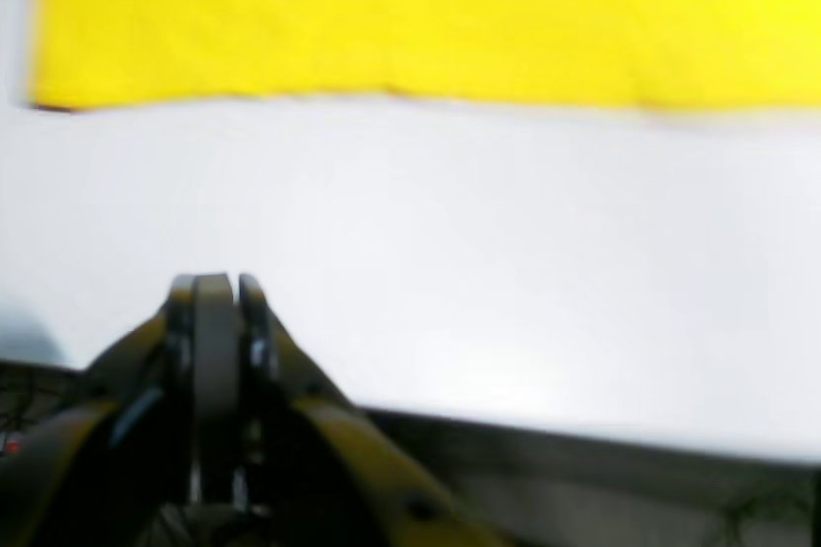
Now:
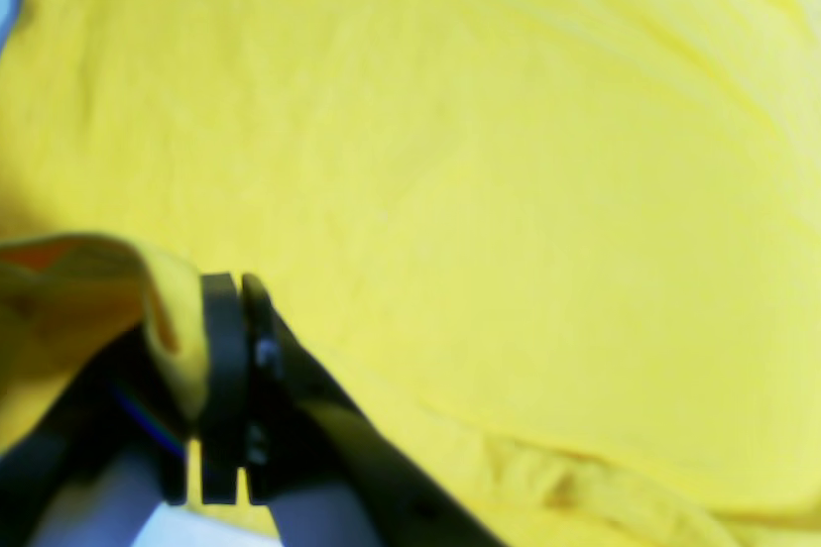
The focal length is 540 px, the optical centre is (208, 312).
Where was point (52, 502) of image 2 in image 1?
on the gripper
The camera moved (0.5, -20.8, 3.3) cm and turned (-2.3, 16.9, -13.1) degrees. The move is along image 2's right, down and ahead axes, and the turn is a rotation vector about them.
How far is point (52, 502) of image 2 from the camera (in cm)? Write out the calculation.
In image 1: it moves with the camera, so can't triangulate
Depth by eye ≈ 6.2 cm
